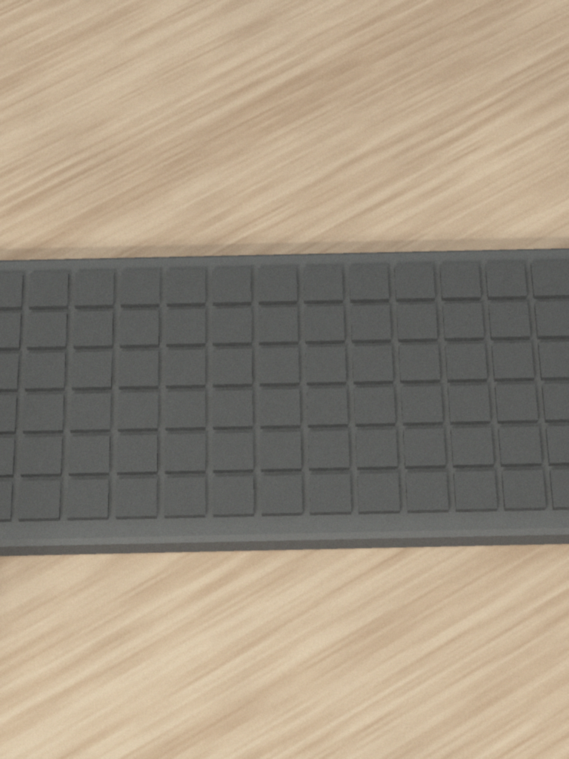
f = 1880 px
Taking depth into account, pixel 343,416 and pixel 178,511 are 7.7 cm apart.
The camera's distance to pixel 178,511 comes out to 73.5 cm.
Pixel 279,347 appears at a camera distance of 77.1 cm.
By my estimate, pixel 413,427 is 75.4 cm from the camera.
The distance between the lens and pixel 81,281 is 78.3 cm.
Seen from the camera, pixel 533,389 lies at a depth of 75.8 cm.
In this image, the depth of pixel 343,416 is roughly 75.3 cm.
